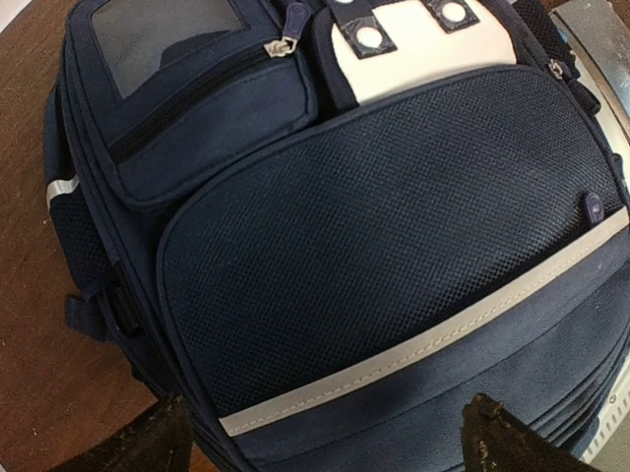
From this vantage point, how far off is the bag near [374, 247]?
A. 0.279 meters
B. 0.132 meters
B.
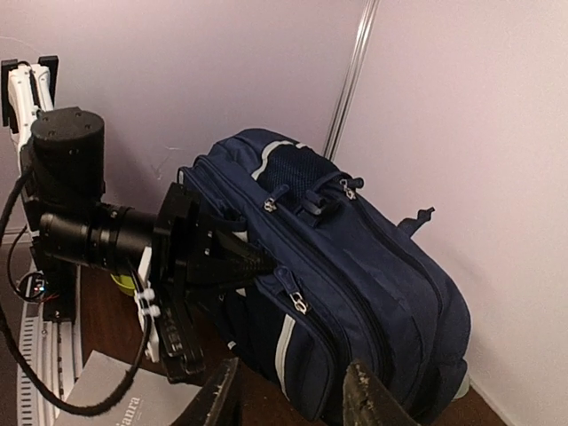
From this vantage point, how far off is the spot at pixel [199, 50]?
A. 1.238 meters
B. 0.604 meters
B.
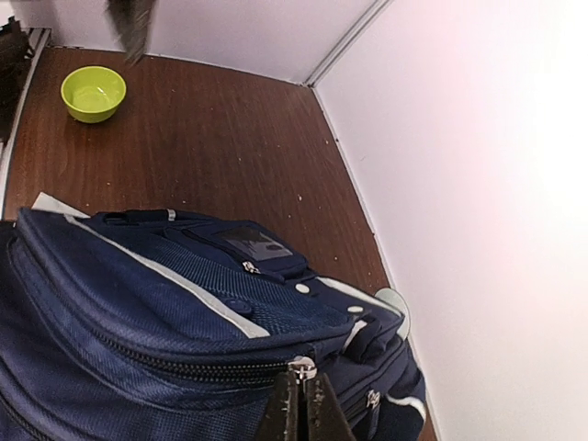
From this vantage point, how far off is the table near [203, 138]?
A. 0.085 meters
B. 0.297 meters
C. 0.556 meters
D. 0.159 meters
C.
